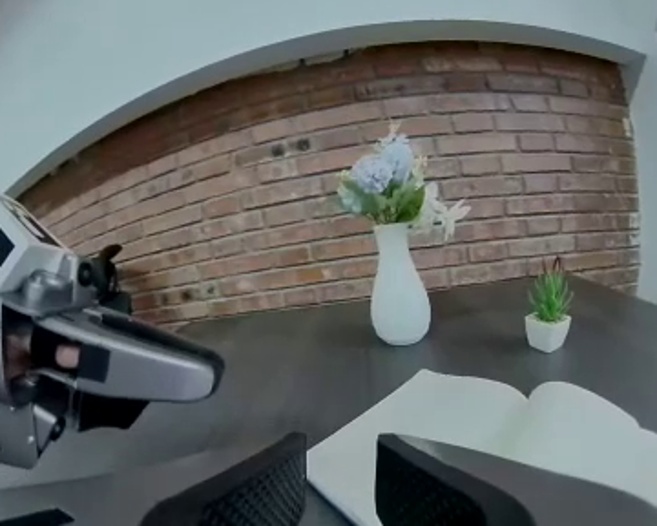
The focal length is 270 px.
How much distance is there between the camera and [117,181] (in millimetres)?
794

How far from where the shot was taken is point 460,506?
0.05m

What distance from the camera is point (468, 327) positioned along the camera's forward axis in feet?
1.49

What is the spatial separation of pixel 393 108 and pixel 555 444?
0.76 metres

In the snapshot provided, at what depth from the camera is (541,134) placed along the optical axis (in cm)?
62.9

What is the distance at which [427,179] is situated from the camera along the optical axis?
2.269 feet

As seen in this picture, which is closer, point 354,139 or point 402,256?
point 402,256

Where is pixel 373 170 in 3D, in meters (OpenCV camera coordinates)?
(0.055, -0.117, 0.339)

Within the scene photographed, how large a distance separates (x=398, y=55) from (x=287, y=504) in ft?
2.92

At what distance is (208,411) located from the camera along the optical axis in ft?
1.08

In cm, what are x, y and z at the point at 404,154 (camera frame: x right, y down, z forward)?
(9.5, -14.1, 33.8)

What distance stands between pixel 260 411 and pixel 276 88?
77.4 cm

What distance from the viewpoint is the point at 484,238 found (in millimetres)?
688

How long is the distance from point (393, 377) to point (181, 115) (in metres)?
0.89

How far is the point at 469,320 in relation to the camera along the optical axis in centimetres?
47.9

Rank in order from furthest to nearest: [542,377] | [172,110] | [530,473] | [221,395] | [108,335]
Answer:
[172,110] → [221,395] → [542,377] → [108,335] → [530,473]

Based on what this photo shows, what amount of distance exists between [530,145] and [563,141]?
0.12 meters

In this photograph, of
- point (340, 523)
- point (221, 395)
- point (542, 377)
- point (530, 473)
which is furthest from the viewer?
point (221, 395)

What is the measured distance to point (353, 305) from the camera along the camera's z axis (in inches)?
27.71

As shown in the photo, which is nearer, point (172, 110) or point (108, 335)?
point (108, 335)

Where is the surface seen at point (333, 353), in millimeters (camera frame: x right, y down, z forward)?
(7, 155, 454)

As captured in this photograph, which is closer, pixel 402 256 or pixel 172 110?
pixel 402 256

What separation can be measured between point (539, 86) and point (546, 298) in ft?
2.28
